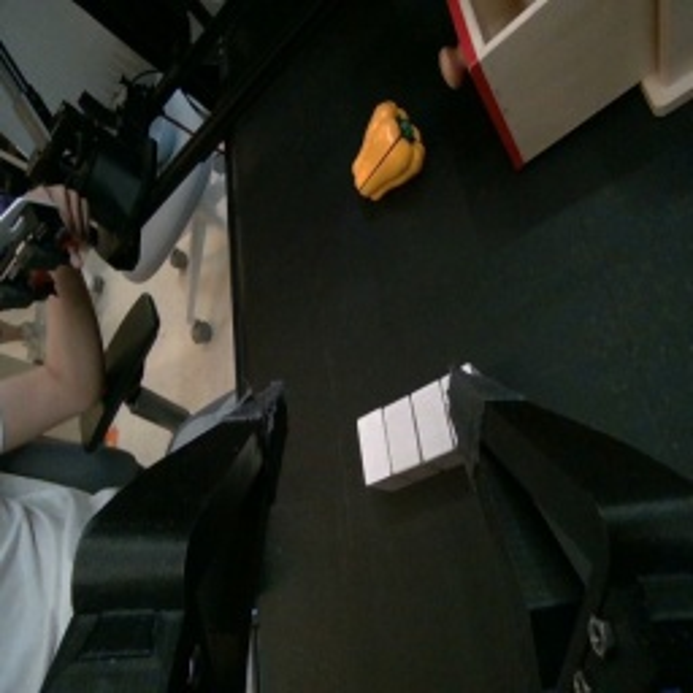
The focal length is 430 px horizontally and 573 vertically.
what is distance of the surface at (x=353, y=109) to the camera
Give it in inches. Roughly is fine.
around 19 inches
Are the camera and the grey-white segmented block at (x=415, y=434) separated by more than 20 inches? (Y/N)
N
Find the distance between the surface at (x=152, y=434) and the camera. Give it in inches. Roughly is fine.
around 74 inches
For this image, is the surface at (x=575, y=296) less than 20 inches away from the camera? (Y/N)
Y
